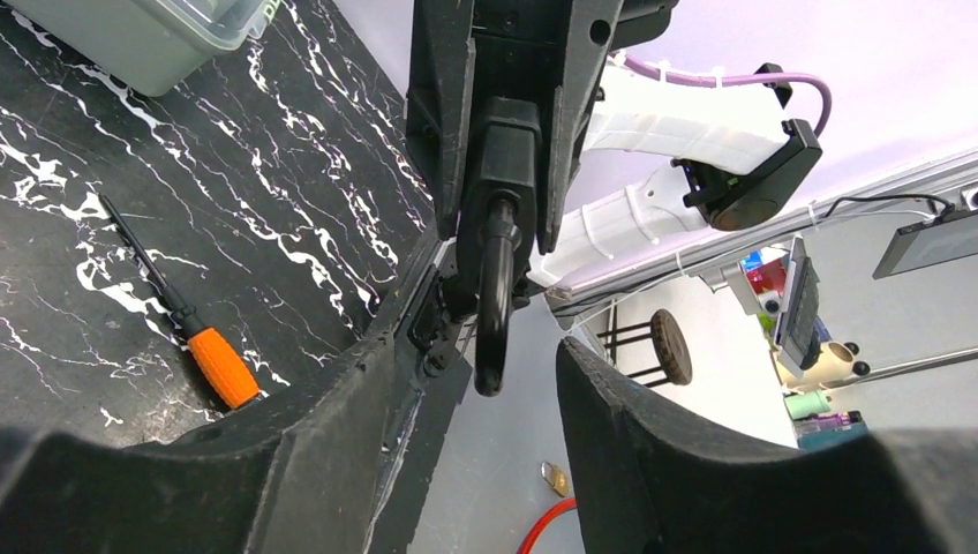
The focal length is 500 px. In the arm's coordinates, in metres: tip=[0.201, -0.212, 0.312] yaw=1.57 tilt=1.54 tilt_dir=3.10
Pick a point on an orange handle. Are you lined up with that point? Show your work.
Orange handle: pixel (218, 360)
Going straight down, the gripper lands at: (68, 490)
Error right in the image: about 0.048 m
Error up in the image: about 0.098 m
Image right, in the arm's axes = (cos(yaw), sin(yaw)) = (cos(1.57), sin(1.57)) = (0.001, 1.000)
Image up, in the arm's axes = (-sin(yaw), cos(yaw)) = (-1.000, 0.001)
Move = error right * image right + error up * image up = 0.048 * (0.001, 1.000) + 0.098 * (-1.000, 0.001) = (-0.098, 0.048) m
Goal = tip + move = (0.201, -0.212) + (-0.098, 0.048) = (0.103, -0.164) m
Length of the move = sqrt((-0.098)^2 + 0.048^2) = 0.109 m
Lined up (within 0.02 m)? 0.109 >= 0.02, so no
